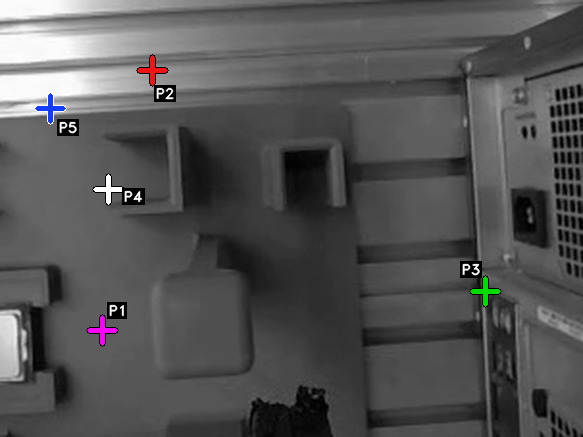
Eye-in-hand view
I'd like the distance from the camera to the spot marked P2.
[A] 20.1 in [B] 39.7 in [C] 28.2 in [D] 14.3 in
D
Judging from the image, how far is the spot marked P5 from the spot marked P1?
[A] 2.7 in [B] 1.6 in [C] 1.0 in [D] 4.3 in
D
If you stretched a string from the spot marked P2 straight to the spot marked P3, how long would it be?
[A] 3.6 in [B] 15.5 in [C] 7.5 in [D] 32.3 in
C
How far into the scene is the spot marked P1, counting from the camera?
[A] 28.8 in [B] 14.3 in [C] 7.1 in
B
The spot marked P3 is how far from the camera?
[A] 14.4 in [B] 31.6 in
A
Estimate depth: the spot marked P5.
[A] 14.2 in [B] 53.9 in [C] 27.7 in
A
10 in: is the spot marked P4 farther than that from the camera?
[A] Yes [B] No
A
